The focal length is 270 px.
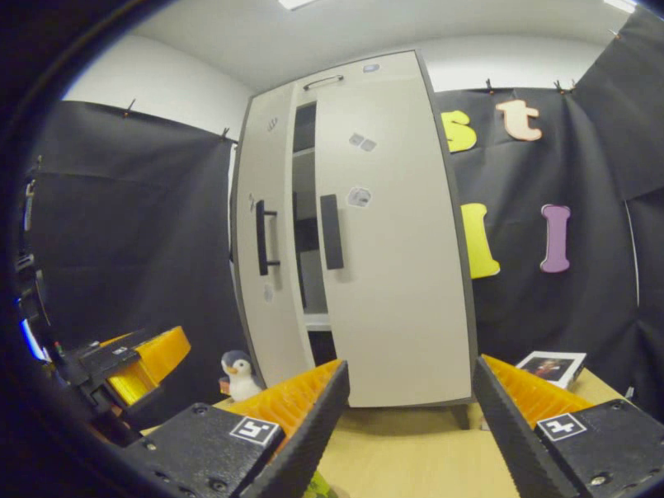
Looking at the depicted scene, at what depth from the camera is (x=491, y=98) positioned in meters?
0.859

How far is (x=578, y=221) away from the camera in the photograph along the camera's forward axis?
64.9 cm

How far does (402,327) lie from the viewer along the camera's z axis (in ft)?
1.449

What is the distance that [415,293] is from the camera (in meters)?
0.441

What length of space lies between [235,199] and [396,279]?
43.6 cm

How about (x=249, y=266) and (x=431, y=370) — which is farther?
(x=249, y=266)

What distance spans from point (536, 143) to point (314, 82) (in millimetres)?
860

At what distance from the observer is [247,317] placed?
553 mm

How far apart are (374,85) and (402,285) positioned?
20.49 inches

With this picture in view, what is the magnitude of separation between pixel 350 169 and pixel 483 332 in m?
0.801

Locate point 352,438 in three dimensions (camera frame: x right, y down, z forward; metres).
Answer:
(0.012, 0.573, 0.544)

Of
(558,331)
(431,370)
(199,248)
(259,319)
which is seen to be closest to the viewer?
(431,370)

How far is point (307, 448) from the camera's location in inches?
2.91

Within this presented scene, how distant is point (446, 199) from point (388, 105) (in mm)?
273

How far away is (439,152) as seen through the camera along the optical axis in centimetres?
44.3

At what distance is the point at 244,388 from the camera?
2.353 feet

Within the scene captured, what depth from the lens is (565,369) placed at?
0.390 metres

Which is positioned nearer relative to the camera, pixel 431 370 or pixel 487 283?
pixel 431 370

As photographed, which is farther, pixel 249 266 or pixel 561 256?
pixel 561 256

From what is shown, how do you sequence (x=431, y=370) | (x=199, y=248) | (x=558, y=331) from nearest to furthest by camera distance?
(x=431, y=370) → (x=558, y=331) → (x=199, y=248)

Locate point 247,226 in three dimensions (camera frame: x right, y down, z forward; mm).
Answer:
(-188, -56, 564)

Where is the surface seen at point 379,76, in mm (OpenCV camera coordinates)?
(78, -481, 514)

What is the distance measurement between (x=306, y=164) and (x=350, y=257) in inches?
13.31
